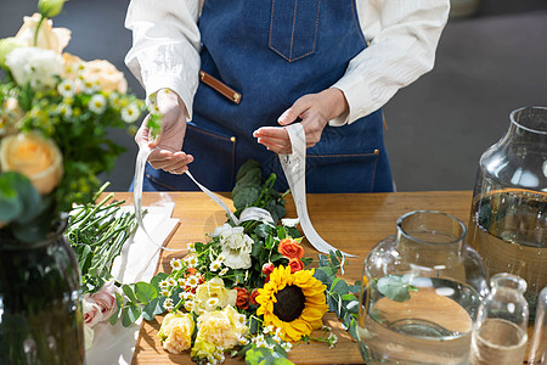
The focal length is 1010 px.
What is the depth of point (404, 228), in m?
1.422
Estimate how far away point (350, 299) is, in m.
1.572
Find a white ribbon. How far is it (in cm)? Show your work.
Position in the image: (300, 185)
Opposite edges: (288, 125), (319, 251)
Size in the image = sqrt((319 - 288)**2 + (251 - 125)**2) = 130 px
Physical size ~ 22.9 cm
Depth = focal length * physical size / size in the image = 1010 * 22.9 / 130 = 177.9 cm
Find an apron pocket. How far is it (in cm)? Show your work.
Position in the image: (342, 172)
Opposite edges: (306, 175), (376, 169)
Size in the image = sqrt((376 - 306)**2 + (175 - 169)**2) = 70 px
Physical size ~ 14.1 cm
Depth = focal length * physical size / size in the image = 1010 * 14.1 / 70 = 203.4 cm
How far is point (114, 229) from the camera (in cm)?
169.9
